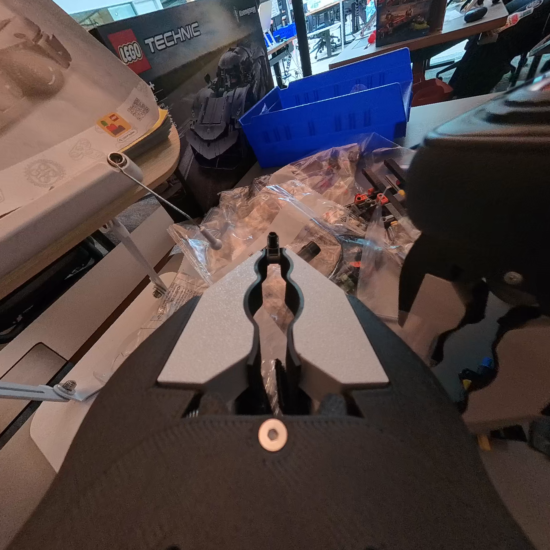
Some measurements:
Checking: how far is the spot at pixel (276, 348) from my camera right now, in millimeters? 205 mm
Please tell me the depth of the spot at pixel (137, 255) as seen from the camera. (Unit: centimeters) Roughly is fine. 24 cm
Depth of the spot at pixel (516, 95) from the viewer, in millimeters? 60 mm
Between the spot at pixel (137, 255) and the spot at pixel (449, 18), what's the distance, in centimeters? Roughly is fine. 190 cm
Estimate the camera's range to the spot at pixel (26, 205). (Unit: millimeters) 130 mm
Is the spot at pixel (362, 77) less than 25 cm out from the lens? no
